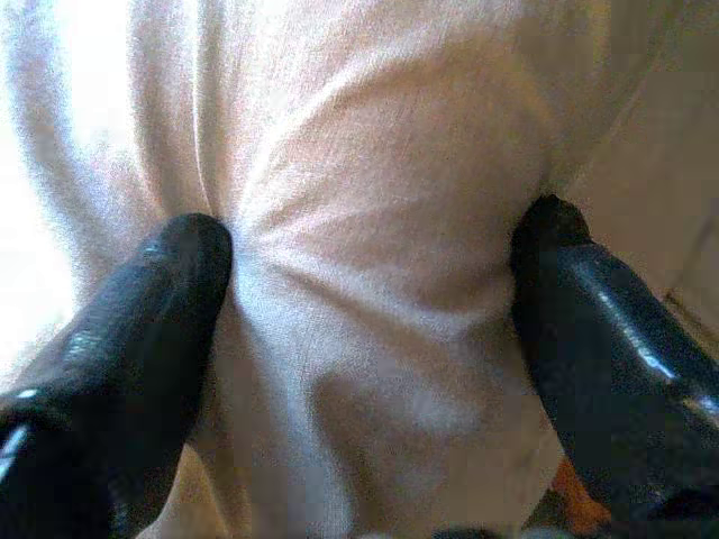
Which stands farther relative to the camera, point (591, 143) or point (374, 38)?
point (591, 143)

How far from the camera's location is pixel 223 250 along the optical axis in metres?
0.085

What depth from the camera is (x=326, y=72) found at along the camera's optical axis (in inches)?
2.74

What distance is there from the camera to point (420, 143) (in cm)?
6.9

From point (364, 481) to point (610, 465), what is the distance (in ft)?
0.125

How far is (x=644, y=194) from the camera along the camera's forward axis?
10.4 centimetres

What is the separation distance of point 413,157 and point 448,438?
0.048m

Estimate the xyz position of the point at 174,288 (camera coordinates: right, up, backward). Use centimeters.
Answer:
(-2.8, -0.4, -6.9)

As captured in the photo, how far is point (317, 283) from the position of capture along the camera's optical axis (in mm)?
77

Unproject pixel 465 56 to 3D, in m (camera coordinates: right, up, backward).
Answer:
(0.016, 0.030, -0.065)

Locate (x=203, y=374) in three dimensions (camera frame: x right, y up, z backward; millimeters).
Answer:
(-27, -20, -81)

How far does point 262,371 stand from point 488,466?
0.046m

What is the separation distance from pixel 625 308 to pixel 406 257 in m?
0.032

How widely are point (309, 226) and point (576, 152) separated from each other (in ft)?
0.174

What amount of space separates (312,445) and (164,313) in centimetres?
3.3

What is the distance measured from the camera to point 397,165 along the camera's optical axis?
7.0 cm

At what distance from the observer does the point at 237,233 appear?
0.085 m

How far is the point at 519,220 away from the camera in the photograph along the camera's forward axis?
8.1cm

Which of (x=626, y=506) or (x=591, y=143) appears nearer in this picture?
(x=626, y=506)

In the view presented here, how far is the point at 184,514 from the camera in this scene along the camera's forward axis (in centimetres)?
8.2
